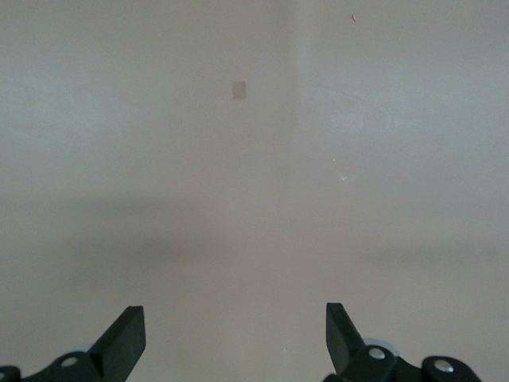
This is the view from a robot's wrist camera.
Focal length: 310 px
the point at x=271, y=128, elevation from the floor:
0.0 cm
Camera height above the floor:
56.3 cm
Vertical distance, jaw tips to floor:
41.1 cm
